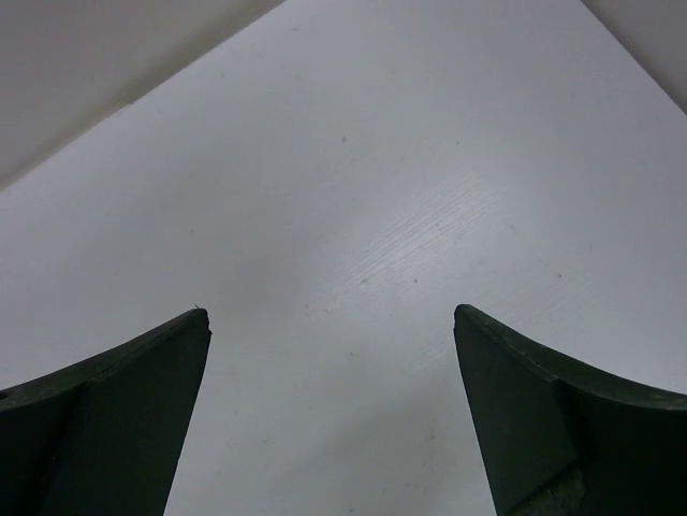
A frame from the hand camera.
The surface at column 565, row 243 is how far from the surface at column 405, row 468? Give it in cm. 24 centimetres
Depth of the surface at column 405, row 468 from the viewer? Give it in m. 0.36 metres
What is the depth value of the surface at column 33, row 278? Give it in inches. 17 inches
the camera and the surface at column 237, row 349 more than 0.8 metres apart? no
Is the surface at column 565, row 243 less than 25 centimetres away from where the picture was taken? no
